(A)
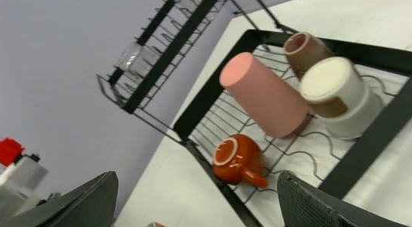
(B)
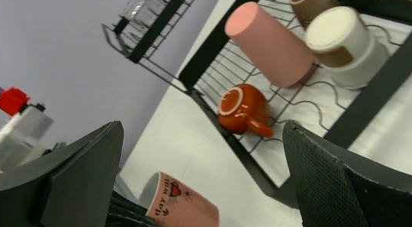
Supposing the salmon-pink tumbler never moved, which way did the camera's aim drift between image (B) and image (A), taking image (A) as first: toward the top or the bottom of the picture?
the bottom
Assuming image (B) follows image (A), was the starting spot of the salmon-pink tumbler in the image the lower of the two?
yes
